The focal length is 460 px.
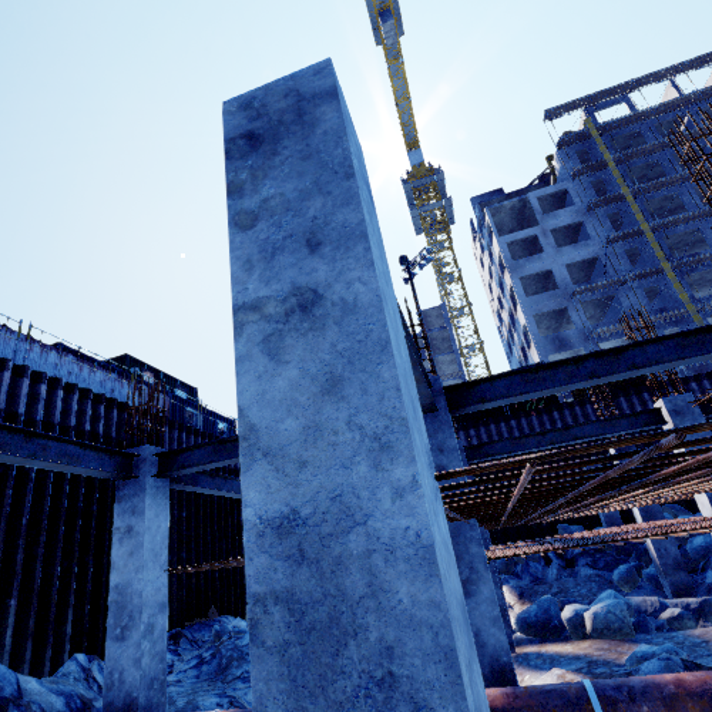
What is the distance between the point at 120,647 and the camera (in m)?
6.55

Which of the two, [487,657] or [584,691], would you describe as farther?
[487,657]

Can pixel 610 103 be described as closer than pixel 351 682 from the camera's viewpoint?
No

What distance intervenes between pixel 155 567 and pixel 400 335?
7.01 meters

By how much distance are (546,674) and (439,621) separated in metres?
8.06

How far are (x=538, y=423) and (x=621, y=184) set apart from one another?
29.1 m

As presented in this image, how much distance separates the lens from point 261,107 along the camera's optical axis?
7.30 ft

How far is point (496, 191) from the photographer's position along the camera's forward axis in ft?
183

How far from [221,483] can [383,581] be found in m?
9.56

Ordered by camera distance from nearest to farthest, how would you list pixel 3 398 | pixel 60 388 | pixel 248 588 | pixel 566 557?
pixel 248 588 → pixel 3 398 → pixel 60 388 → pixel 566 557

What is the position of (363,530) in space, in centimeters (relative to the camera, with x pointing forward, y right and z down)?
(140, 2, 53)

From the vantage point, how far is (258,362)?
5.61 ft

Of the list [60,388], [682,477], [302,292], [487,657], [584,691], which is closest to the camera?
[302,292]

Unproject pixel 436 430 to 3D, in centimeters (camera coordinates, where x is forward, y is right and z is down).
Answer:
(644, 110, 103)

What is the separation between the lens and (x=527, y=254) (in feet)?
156

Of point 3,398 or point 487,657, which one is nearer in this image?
point 487,657

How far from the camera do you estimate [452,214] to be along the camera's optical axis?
62.3 meters

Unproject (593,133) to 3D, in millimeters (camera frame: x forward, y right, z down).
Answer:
(43124, 21928, -20810)

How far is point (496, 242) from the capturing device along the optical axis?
4522cm

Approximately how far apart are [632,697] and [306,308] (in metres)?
4.72

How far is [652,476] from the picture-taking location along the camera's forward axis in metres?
3.15

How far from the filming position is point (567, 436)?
10.9 meters

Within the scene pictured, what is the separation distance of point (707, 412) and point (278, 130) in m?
11.7
